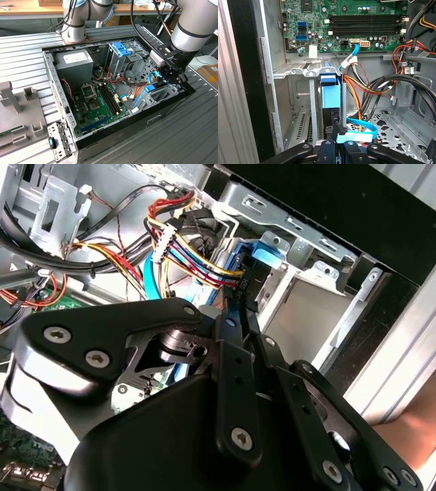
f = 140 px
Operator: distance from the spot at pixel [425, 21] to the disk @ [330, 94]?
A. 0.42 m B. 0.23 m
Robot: B
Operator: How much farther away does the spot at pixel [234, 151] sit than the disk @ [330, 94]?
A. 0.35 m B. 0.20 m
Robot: B
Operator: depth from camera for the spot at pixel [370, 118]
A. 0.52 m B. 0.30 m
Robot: B
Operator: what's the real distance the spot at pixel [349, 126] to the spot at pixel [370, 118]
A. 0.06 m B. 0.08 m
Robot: A
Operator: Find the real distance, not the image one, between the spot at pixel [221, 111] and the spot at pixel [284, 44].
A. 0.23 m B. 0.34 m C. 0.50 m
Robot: A
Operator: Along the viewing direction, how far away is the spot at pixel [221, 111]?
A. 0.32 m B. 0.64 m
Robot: A
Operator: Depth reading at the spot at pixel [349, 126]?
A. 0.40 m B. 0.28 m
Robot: B
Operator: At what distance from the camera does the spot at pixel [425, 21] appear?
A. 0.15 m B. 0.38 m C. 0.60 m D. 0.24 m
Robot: D
